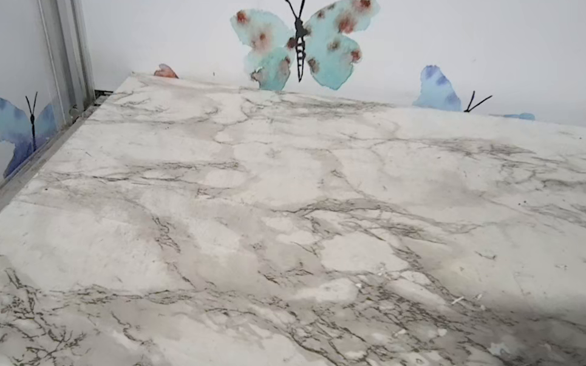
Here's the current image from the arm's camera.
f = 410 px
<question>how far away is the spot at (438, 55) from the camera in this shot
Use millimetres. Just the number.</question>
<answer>486</answer>
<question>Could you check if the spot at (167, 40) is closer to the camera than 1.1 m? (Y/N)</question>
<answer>Y.</answer>
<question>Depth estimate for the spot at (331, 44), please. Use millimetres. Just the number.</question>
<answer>476</answer>
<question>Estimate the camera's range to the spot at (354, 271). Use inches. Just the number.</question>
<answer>10.9</answer>
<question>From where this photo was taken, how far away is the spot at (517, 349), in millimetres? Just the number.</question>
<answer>251</answer>
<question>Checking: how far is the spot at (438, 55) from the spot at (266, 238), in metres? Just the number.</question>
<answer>0.302</answer>
